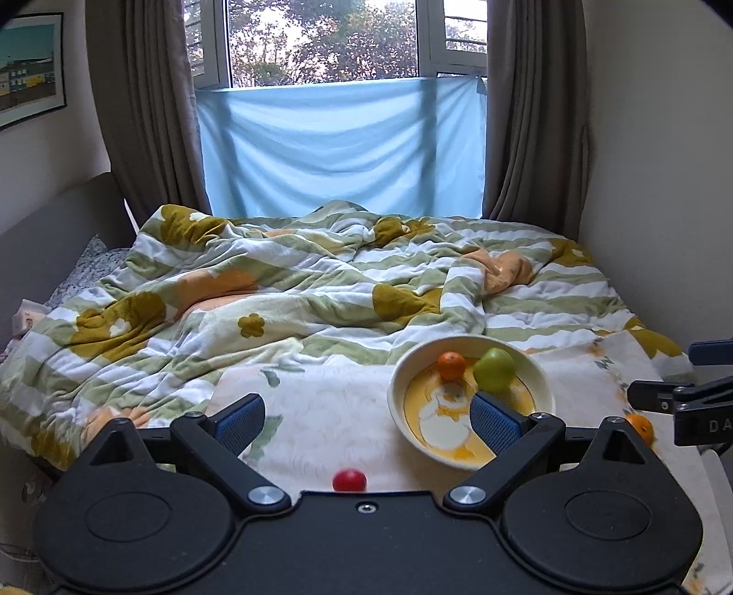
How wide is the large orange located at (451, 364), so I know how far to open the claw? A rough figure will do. about 0.04 m
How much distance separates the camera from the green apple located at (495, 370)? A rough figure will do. about 0.36 m
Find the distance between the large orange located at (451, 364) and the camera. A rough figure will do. about 0.39 m
